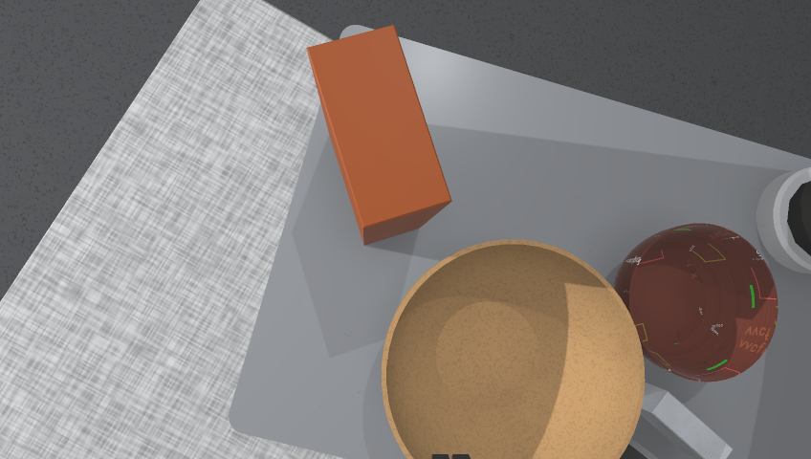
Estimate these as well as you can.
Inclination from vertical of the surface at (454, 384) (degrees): 90 degrees
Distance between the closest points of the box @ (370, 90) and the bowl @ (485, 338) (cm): 2.7 cm
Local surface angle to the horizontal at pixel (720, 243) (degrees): 78 degrees
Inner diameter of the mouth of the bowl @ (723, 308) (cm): 11.0 cm
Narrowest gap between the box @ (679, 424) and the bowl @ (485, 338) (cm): 3.5 cm
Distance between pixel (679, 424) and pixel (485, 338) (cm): 15.1 cm
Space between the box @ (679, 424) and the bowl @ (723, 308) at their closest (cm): 1.4 cm
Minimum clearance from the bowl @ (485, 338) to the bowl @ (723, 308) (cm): 0.8 cm
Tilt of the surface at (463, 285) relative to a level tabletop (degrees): 44 degrees
